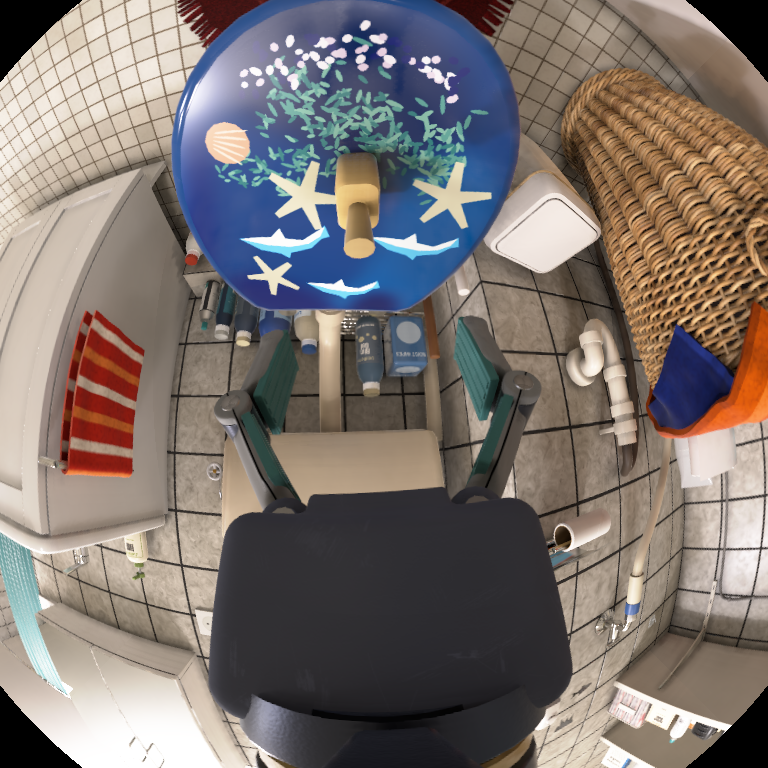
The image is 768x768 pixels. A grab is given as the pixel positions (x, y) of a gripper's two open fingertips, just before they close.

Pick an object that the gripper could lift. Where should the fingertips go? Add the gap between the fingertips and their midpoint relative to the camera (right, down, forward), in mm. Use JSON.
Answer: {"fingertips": [[331, 220], [387, 217]], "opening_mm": 42, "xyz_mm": [-18, -124, 196]}

